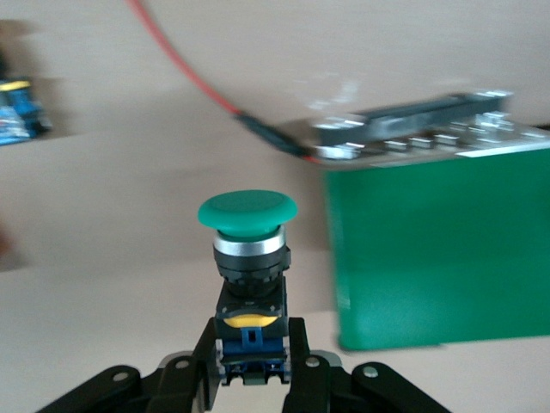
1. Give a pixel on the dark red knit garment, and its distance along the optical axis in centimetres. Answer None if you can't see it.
None
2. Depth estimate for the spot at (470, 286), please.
22.6 centimeters
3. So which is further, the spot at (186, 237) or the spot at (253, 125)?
the spot at (186, 237)
